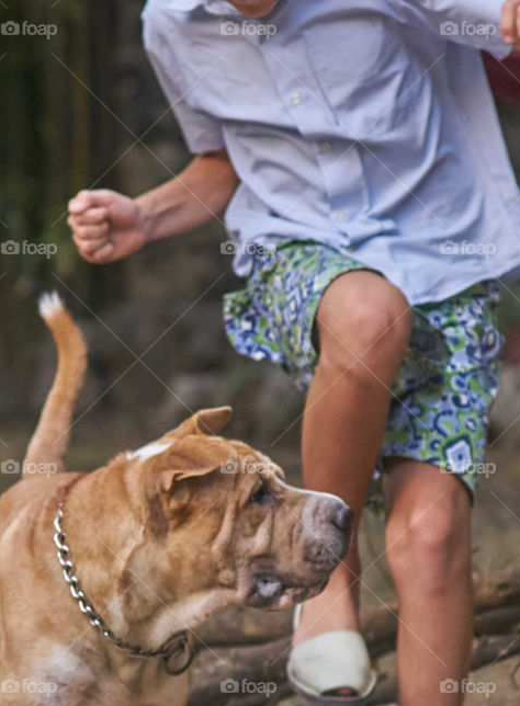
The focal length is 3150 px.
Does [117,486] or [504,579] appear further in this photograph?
[504,579]

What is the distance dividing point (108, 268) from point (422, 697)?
10.7 meters

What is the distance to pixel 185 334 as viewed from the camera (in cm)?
1434

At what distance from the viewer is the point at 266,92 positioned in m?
4.94

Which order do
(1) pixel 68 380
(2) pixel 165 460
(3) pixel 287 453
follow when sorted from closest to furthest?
(2) pixel 165 460 < (1) pixel 68 380 < (3) pixel 287 453

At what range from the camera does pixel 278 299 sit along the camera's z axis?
4.81 m

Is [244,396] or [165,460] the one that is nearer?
[165,460]

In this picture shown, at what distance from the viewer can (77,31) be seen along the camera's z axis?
14.6 metres

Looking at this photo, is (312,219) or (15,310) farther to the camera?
(15,310)

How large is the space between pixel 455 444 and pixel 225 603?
23.0 inches

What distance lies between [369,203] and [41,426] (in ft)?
2.42

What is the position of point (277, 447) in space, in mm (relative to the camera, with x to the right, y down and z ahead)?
(69, 386, 12818)

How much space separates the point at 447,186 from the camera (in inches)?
194

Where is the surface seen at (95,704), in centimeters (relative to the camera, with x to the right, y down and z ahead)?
(-23, 49, 439)

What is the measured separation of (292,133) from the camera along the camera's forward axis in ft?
16.2

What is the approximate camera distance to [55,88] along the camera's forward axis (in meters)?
14.8

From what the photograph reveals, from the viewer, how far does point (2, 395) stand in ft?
46.3

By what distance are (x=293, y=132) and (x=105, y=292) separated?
1031 cm

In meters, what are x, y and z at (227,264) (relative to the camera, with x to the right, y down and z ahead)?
(-0.15, -0.41, 14.47)

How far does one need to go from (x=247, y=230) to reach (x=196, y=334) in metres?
9.27

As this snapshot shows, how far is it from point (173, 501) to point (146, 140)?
1036 cm

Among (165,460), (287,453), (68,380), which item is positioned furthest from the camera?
(287,453)

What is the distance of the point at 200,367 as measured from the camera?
14162 millimetres
